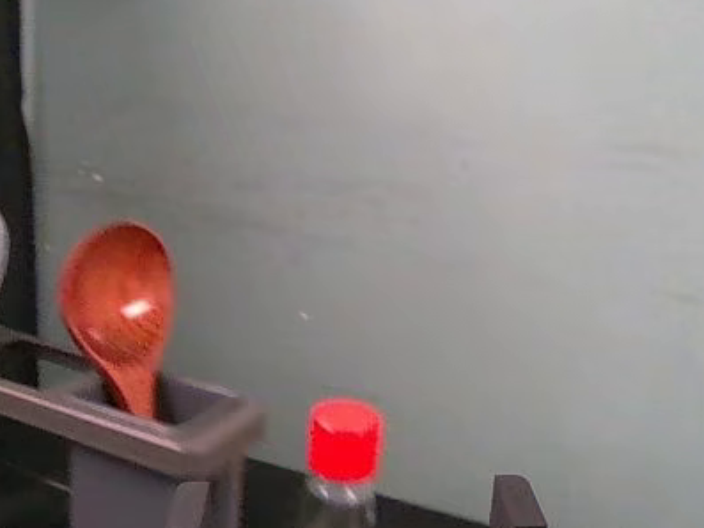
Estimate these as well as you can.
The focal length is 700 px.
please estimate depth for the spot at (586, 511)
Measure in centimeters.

Approx. 82.1 cm

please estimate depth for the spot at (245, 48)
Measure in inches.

Approx. 33.7 in

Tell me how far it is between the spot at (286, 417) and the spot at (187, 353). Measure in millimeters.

Approx. 165 mm

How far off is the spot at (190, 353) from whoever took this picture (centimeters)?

Approx. 95.6 cm

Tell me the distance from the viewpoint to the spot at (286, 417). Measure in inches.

Approx. 36.5 in

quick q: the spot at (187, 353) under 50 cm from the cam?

No

